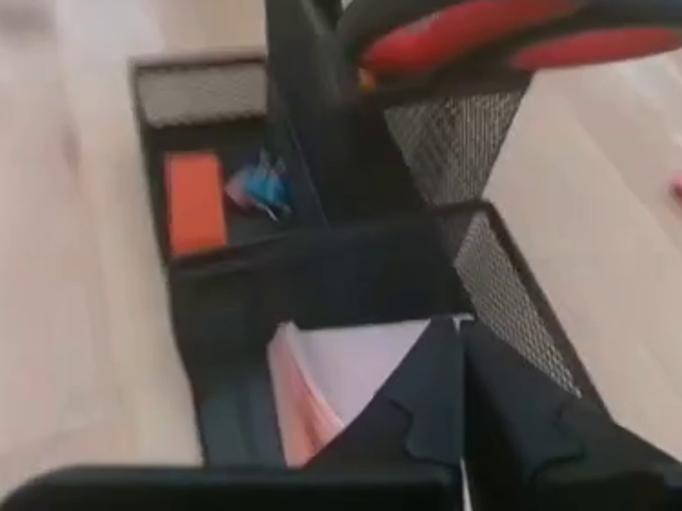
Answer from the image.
### The point at <542, 150> is how far from the camera?
11.2 inches

### how far away is the point at <180, 150> from the camera in this shot
9.7 inches

### closest to cam between the point at <82, 270> and the point at <546, 500>?
the point at <546, 500>

### How much extra depth does the point at <68, 199> have over the point at <459, 355>?
5.9 inches

### Now find how far the point at <82, 270> is from the point at <486, 373>.
7.0 inches

### 7 inches: is the point at <486, 373> farther than that from the camera? Write 1 for yes and 0 for no.
0

### The point at <68, 199> from the point at <546, 500>, distance?
8.8 inches

